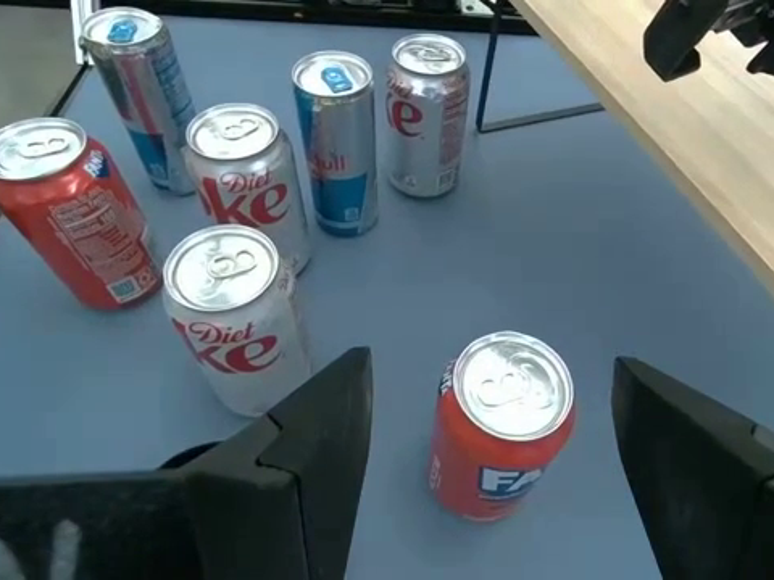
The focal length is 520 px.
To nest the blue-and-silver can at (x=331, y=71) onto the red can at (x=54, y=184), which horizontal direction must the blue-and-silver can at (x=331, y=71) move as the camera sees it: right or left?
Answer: Left
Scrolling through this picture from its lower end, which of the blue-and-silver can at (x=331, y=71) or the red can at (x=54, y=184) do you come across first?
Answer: The red can
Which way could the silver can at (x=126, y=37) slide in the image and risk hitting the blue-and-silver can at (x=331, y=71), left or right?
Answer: Right
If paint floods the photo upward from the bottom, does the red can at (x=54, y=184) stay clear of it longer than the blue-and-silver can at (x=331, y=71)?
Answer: No
